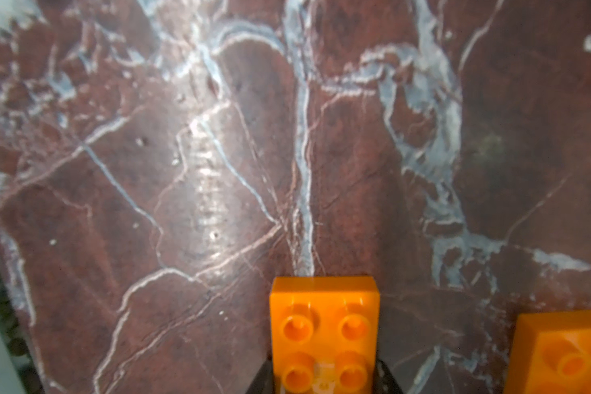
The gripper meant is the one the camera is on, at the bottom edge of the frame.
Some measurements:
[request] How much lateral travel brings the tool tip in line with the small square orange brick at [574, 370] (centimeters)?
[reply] That's 7.8 centimeters right.
